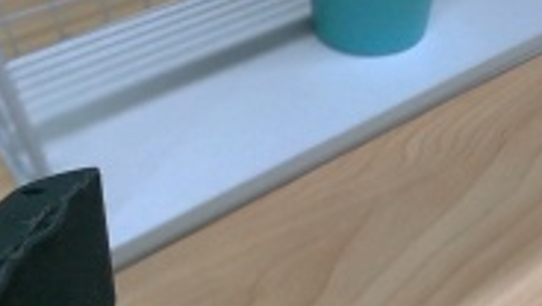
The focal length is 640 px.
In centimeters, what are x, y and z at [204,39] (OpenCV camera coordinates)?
(-3.6, -6.2, 36.9)

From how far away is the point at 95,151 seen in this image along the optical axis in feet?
0.996

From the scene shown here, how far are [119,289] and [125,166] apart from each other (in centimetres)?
6.5

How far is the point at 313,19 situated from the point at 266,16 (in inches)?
1.59

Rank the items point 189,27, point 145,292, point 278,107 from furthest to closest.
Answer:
point 189,27
point 278,107
point 145,292

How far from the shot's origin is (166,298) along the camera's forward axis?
244 millimetres

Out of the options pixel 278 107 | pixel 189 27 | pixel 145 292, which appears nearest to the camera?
pixel 145 292

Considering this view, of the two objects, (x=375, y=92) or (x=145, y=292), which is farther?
(x=375, y=92)

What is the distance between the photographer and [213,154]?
294 millimetres

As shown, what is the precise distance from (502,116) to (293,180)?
0.113 meters

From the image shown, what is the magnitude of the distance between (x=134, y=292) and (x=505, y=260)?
0.146 meters

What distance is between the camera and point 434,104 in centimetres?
32.0

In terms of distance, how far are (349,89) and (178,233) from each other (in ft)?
0.379

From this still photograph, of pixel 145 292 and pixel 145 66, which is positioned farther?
pixel 145 66

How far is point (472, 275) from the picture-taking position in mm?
242

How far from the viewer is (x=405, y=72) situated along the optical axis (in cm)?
32.7

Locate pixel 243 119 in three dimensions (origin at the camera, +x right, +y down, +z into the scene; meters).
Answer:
(-0.013, -0.016, 0.311)

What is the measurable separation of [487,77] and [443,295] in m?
0.144

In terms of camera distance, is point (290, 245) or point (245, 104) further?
point (245, 104)

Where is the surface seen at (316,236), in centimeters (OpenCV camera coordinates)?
(1.9, 3.5, 26.1)

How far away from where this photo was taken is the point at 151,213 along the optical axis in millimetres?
270

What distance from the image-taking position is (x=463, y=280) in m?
0.239

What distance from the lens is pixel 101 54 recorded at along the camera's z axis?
36.6 cm
